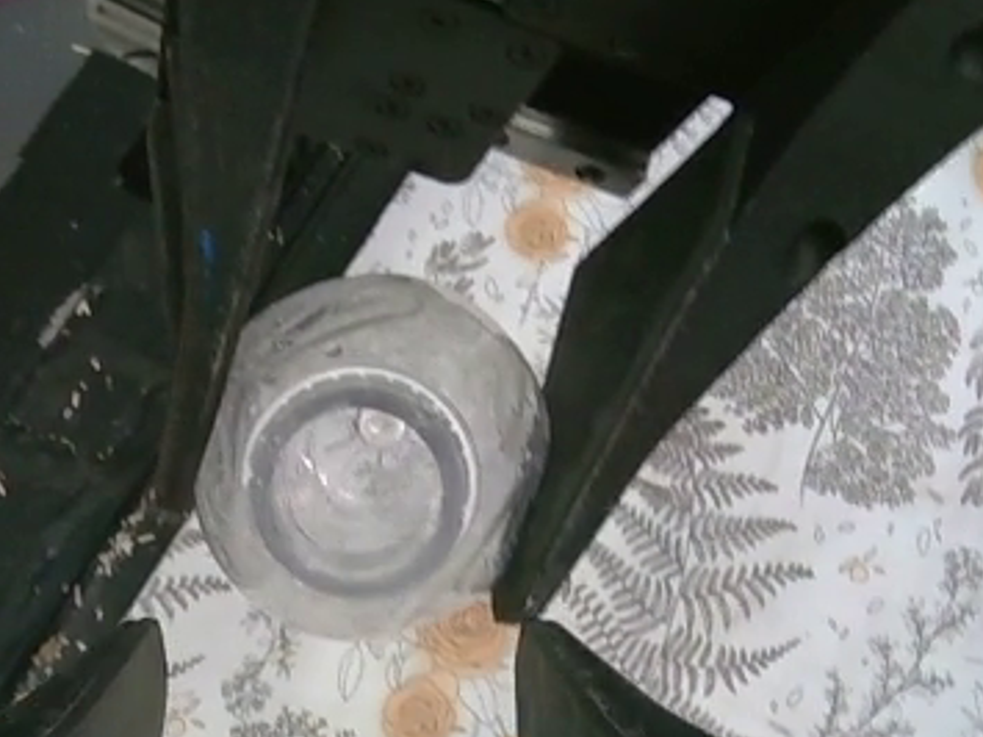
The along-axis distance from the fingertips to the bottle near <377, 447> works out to 2.3 centimetres.
